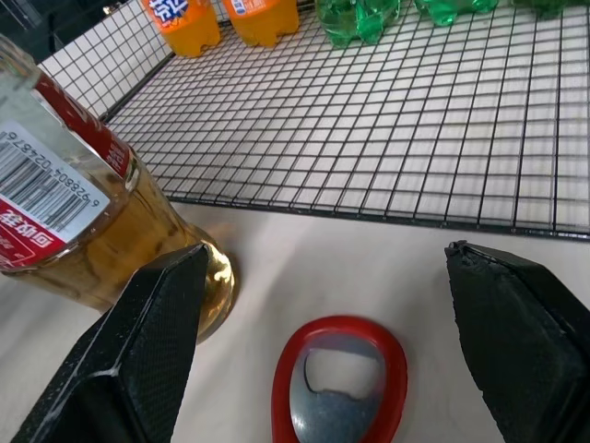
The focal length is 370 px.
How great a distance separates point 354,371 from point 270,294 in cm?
5.0

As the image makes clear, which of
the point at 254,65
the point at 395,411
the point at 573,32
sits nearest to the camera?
the point at 395,411

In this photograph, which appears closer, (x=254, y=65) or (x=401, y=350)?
(x=401, y=350)

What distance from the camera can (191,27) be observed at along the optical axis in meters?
0.37

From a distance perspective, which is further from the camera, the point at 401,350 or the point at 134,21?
the point at 134,21

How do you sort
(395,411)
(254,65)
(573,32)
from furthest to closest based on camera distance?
(254,65) > (573,32) > (395,411)

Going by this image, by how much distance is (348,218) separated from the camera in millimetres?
168

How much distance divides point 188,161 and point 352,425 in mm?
201

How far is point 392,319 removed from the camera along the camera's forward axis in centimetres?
12.5

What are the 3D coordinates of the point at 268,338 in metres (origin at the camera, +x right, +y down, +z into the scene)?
(-0.008, 0.045, 0.139)

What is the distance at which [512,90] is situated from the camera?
7.42 inches

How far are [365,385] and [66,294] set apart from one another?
0.10m

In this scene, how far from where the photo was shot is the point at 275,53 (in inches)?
12.78

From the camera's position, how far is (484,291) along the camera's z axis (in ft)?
0.26

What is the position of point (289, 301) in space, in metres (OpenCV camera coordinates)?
(0.000, 0.033, 0.148)

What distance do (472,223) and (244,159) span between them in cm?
14.1

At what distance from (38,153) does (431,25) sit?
268 millimetres

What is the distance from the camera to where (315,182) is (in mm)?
194

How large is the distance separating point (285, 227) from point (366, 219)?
40 millimetres

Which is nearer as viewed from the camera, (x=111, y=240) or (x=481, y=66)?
(x=111, y=240)

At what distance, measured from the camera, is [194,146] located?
0.27 meters

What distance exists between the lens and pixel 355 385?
4.51 inches

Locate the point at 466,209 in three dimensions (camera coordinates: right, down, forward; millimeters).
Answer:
(72, -5, 148)
